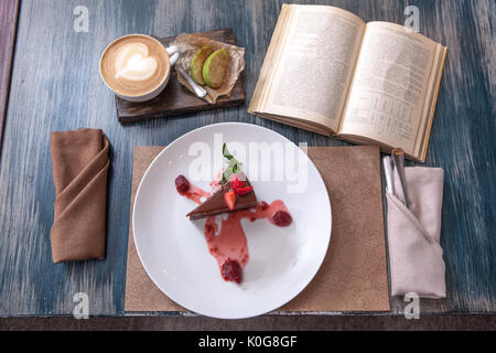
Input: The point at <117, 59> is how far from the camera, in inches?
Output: The point at <117, 59> sits about 32.3 inches away.
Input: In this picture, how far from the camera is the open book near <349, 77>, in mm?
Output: Somewhere near 866 millimeters.
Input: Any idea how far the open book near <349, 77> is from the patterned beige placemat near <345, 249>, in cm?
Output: 28.2 centimeters or so.
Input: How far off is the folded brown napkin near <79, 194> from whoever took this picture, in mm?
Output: 803 millimeters.
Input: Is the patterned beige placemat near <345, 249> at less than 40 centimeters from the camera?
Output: no
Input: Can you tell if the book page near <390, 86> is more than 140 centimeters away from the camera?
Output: no
